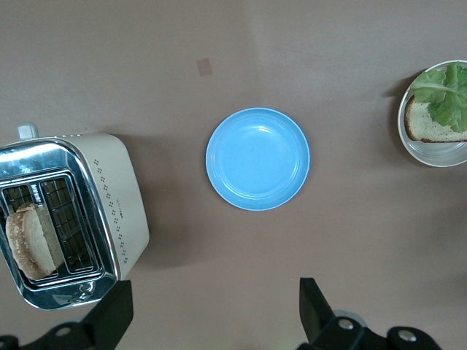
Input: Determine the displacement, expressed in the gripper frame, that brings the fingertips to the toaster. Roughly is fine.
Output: Go 20 centimetres to the left, 4 centimetres up and 22 centimetres forward.
